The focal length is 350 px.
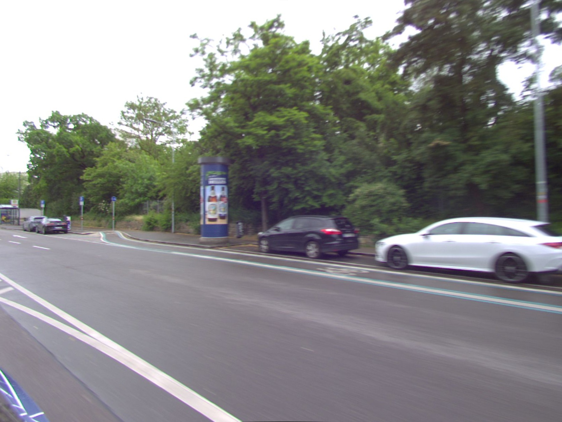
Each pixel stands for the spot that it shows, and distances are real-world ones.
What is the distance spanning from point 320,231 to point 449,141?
5350 millimetres

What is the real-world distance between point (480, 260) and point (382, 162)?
11634 millimetres

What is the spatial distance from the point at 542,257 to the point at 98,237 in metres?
27.2

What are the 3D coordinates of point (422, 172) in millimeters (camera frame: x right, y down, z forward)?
(6363, -1693, 15628)

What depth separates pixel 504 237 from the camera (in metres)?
7.86

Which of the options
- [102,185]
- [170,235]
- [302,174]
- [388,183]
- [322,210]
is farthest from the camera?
[102,185]

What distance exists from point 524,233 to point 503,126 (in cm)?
560

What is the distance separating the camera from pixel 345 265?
34.9 feet

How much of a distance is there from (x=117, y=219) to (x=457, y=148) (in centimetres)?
3381

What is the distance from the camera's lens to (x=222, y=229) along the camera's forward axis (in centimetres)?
1717

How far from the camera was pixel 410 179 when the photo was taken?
52.6ft

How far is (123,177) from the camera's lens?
39.0 m

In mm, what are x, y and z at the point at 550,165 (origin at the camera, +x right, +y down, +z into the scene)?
(9894, -1623, 12731)

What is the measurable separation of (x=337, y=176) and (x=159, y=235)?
15.1m

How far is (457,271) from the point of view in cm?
884

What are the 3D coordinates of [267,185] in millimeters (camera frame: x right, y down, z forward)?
(-709, -1304, 18835)

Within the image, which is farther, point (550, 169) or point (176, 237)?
point (176, 237)

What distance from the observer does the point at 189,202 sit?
91.6 ft

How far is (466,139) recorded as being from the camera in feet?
43.0

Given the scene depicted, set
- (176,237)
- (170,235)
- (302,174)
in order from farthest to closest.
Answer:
(170,235) > (176,237) > (302,174)

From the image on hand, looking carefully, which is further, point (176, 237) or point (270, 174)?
point (176, 237)

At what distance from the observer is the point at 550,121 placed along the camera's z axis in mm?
12939
